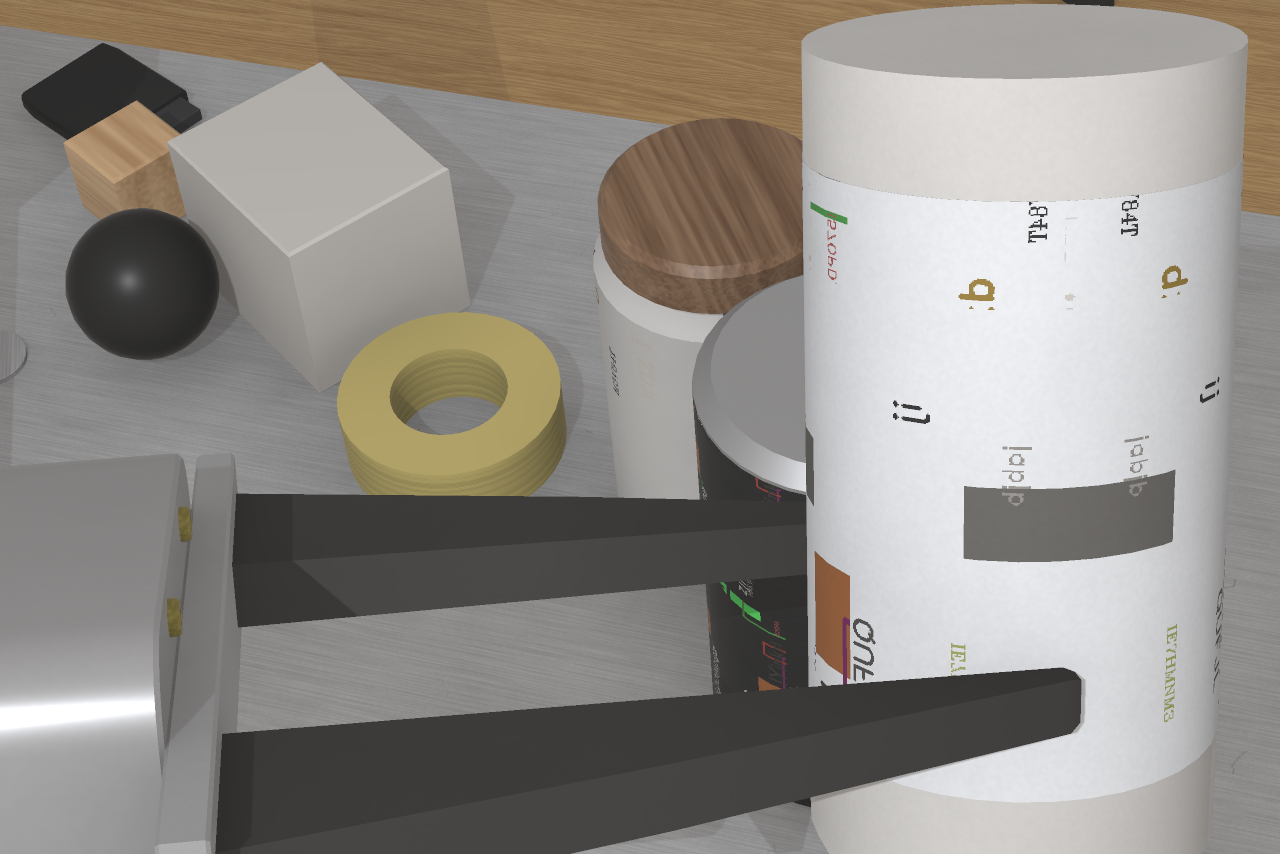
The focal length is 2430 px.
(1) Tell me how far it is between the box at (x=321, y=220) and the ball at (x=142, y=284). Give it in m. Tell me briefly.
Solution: Somewhere around 0.055m.
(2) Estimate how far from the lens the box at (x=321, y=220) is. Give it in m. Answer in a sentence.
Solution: Its depth is about 0.651m.
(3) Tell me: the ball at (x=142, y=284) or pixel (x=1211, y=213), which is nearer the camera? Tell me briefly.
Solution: Should be pixel (x=1211, y=213).
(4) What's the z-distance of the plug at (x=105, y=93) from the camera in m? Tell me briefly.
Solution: About 0.768m from the camera.
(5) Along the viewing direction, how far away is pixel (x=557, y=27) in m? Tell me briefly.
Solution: Around 1.976m.
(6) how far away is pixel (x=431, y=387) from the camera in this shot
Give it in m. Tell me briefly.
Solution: Somewhere near 0.673m.
